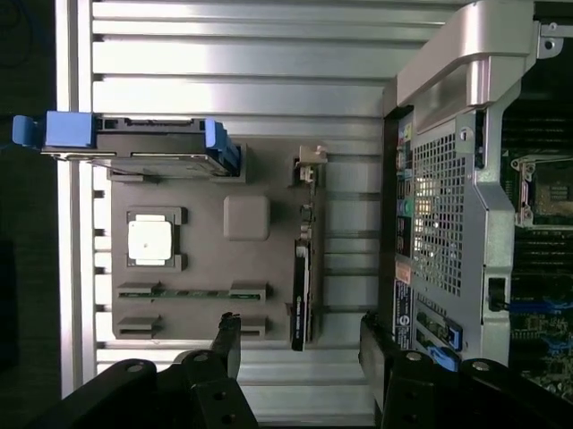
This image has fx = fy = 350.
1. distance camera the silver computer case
0.244m
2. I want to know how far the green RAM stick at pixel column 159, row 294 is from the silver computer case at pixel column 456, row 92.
0.308m
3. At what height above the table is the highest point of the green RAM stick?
0.032m
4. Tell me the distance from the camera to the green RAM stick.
0.344m
